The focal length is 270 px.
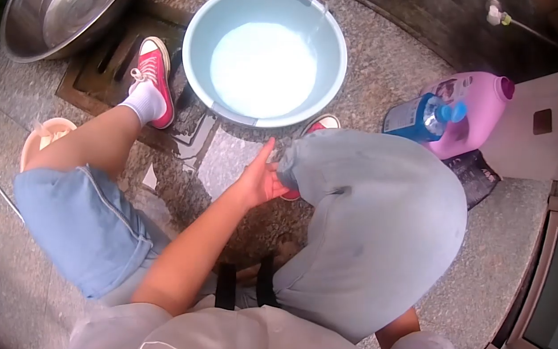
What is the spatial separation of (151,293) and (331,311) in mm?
228

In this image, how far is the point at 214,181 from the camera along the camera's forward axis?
2.253 ft

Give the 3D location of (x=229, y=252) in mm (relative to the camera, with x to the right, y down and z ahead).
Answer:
(-131, 211, 707)

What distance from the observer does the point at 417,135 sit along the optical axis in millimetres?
592

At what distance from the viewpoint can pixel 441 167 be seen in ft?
0.776

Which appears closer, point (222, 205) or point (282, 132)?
point (222, 205)

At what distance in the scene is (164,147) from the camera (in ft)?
2.213

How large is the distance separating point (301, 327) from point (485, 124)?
59.1cm

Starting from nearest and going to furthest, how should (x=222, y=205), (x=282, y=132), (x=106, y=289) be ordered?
(x=106, y=289), (x=222, y=205), (x=282, y=132)

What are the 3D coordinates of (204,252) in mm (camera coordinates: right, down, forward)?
(-101, 106, 351)

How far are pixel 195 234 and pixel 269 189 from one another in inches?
7.56

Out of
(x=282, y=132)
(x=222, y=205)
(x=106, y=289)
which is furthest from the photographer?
(x=282, y=132)

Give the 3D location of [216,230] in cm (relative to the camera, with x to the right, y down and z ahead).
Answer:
(-8.9, 8.2, 38.3)

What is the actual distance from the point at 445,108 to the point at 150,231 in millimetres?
618

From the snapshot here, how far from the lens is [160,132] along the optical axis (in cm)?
66.9

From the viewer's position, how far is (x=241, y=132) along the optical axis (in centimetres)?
69.7

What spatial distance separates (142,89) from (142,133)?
0.142m

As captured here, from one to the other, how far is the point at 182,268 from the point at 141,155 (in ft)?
1.514

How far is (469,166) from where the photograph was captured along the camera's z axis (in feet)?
2.134

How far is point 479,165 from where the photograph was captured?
63.4 centimetres

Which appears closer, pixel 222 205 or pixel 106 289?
pixel 106 289

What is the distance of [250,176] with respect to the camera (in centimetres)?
47.2
